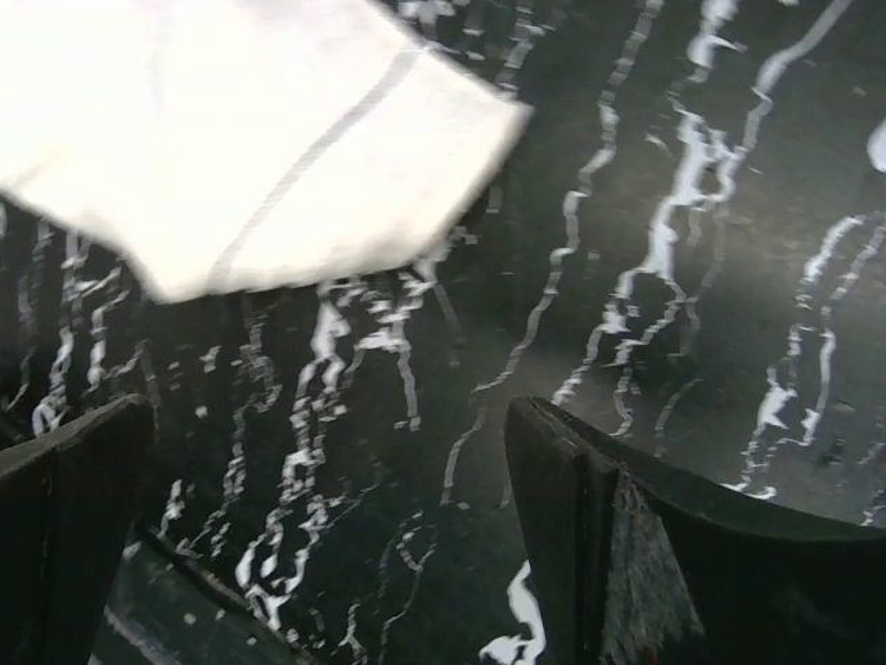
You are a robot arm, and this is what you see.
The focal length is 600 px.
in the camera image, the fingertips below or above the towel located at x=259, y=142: Below
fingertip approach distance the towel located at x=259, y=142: 17.3 cm
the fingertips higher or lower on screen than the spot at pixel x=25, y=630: Higher
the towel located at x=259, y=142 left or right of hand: Left
